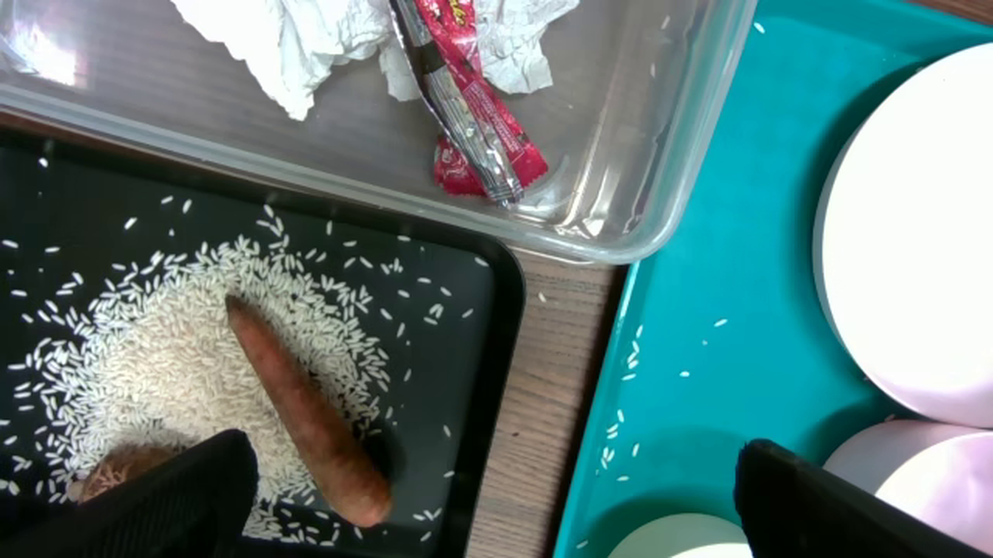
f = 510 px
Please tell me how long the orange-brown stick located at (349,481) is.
12.7 centimeters
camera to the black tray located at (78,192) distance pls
23.4 centimeters
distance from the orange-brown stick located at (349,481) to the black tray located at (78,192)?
18.5 centimeters
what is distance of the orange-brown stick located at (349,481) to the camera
22.9 centimeters
